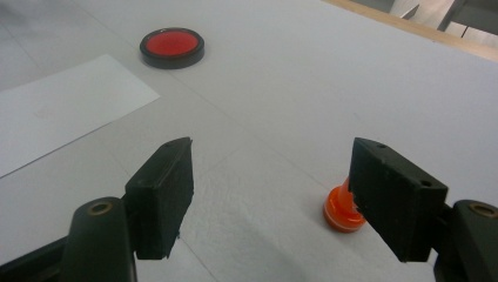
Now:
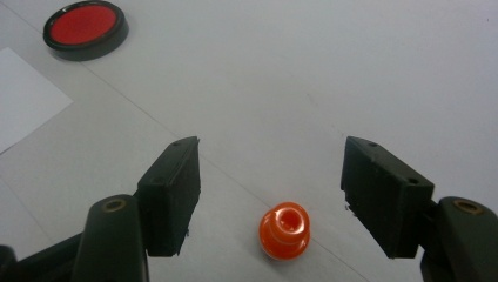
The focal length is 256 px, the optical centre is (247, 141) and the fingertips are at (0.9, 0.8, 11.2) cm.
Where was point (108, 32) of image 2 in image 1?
[191, 51]
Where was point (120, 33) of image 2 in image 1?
[199, 53]
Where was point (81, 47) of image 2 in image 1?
[168, 58]
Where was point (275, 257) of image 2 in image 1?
[341, 226]
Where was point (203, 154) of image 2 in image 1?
[271, 146]
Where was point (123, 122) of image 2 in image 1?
[203, 116]
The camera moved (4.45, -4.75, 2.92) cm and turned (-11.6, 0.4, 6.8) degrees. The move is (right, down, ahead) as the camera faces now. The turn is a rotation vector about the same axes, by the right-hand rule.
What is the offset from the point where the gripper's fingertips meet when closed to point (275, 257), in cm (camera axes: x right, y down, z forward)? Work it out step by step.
Same point in image 1: (341, 226)
Lens distortion: small
Corrected for the turn = (341, 226) rotated by (11.6, -0.4, -6.8) degrees = (341, 160)
Parallax in y = 160 - 257 = -97 px
Pixels from centre = 160 - 141 = 19 px
Depth = (focal length * move down - pixels from centre * move ahead) / parallax = (256 * (-4.75) - 19 * 2.92) / (-97) = (-1216 - 55.48) / (-97) = -1271.48 / (-97) = 13.1 cm
Right of the camera = (x - centre x) * depth / focal length = (275 - 247) * 13.1 / 256 = 1.4 cm
Down from the camera = (y - centre y) * depth / focal length = (257 - 141) * 13.1 / 256 = 5.9 cm
From the fingertips = (right, down, depth) - fingertips = (1.4, 5.9, 13.1) - (0.9, 0.8, 11.2) = (0.5, 5.1, 1.9) cm
Would the fingertips close on that exact spot? no
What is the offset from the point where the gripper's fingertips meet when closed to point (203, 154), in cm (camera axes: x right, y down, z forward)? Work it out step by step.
Same point in image 1: (271, 146)
Lens distortion: small
Corrected for the turn = (271, 146) rotated by (11.6, -0.4, -6.8) degrees = (267, 91)
Parallax in x = 267 - 203 = 64 px
Pixels from centre = 267 - 247 = 20 px
Depth = (focal length * move right - pixels from centre * move ahead) / parallax = (256 * 4.45 - 20 * 2.92) / 64 = (1139.2 - 58.4) / 64 = 1080.8 / 64 = 16.9 cm
Right of the camera = (x - centre x) * depth / focal length = (203 - 247) * 16.9 / 256 = -2.9 cm
Down from the camera = (y - centre y) * depth / focal length = (154 - 141) * 16.9 / 256 = 0.9 cm
From the fingertips = (right, down, depth) - fingertips = (-2.9, 0.9, 16.9) - (0.9, 0.8, 11.2) = (-3.8, 0.1, 5.7) cm
Would the fingertips close on that exact spot? no
